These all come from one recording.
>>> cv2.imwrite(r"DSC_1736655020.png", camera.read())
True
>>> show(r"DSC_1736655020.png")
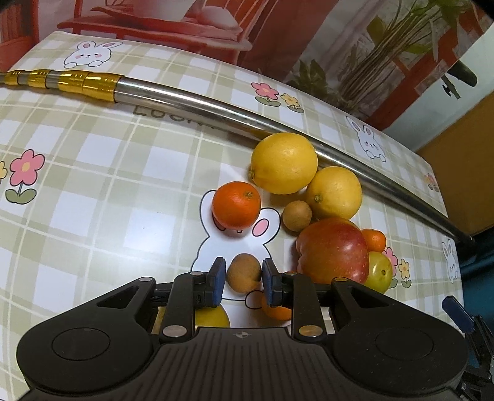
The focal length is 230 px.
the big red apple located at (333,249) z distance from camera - 6.2 in.
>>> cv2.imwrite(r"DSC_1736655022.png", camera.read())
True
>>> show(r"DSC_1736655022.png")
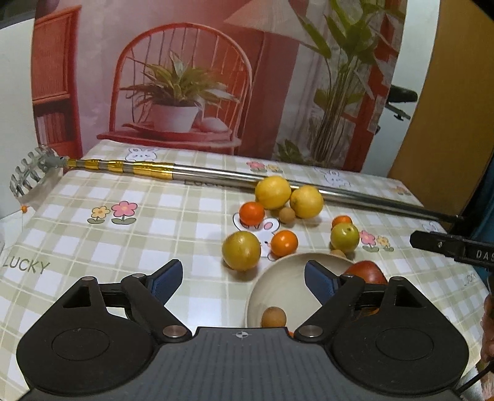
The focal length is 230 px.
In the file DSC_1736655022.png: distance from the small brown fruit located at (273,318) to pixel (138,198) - 10.9 in.
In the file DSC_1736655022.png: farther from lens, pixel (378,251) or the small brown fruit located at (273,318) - Pixel (378,251).
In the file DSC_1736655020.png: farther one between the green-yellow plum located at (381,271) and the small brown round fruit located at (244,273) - The green-yellow plum.
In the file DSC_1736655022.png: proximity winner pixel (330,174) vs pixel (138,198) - Pixel (138,198).
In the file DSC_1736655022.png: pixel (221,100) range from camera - 24.5 in.
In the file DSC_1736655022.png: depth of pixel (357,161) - 31.8 in.
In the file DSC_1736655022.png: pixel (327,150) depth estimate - 30.2 in.
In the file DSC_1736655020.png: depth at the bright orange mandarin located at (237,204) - 6.6 in.
